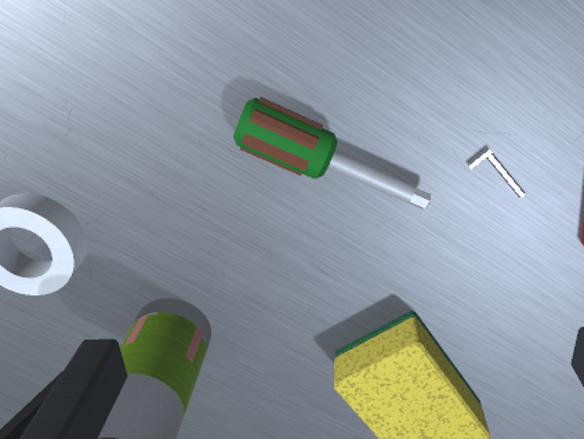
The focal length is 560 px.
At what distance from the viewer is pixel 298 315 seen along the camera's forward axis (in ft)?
1.145

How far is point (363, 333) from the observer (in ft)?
1.151

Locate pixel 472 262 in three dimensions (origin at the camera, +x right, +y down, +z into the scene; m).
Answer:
(0.108, 0.026, 0.323)

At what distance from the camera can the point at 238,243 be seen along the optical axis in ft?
1.086

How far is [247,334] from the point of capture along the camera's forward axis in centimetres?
35.9

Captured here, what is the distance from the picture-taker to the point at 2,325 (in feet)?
1.216

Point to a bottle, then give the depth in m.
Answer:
(147, 398), 0.278 m

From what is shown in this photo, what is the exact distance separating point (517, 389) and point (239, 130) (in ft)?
0.831

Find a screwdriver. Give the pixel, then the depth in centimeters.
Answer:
(309, 149), 27.6 centimeters

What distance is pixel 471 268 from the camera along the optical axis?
32.4 cm

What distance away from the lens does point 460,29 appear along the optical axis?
27.0 cm

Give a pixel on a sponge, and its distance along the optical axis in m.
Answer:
[410,394], 0.325 m

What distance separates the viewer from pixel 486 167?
297 mm

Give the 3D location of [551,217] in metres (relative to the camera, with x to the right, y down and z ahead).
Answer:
(0.149, -0.001, 0.306)

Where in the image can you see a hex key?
(499,169)
